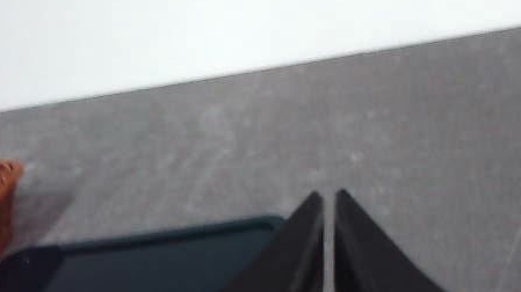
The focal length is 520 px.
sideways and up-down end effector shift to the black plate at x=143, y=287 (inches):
left by 5.6 / down by 8.7
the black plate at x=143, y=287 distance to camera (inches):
15.9
